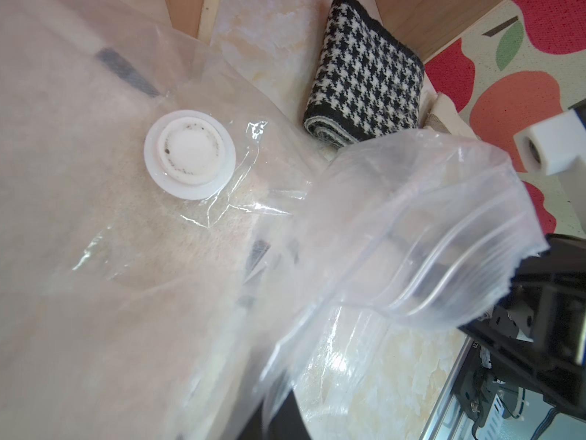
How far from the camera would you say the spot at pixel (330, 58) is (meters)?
Relative to the camera, the spot at pixel (330, 58) sits at a depth of 0.325 meters.
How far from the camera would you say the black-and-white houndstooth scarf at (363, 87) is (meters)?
Relative to the camera, the black-and-white houndstooth scarf at (363, 87) sits at a depth of 0.338 meters.
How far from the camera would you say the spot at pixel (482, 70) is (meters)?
Relative to the camera, the spot at pixel (482, 70) sits at a depth of 0.500 meters.
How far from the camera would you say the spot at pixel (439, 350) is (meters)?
Relative to the camera, the spot at pixel (439, 350) sits at a depth of 0.395 meters.
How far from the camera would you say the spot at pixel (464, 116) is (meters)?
Relative to the camera, the spot at pixel (464, 116) sits at a depth of 0.556 meters.
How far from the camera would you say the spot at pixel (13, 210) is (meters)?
Relative to the camera, the spot at pixel (13, 210) sits at a depth of 0.166 meters.
